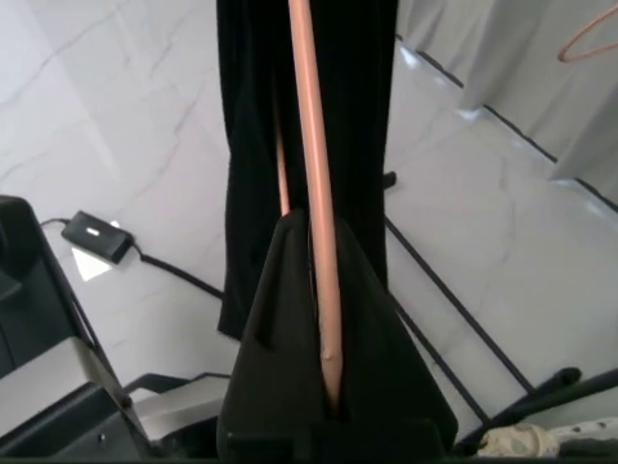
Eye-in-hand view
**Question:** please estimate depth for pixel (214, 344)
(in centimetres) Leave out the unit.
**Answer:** 109.5

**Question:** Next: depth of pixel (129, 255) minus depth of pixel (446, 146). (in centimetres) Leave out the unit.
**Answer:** -26.5

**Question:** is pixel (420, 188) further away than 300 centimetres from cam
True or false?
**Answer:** False

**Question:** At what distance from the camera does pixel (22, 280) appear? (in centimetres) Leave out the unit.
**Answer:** 41.1

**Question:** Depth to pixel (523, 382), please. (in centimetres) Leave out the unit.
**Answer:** 107.8

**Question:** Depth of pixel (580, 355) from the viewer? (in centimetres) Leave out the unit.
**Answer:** 112.5

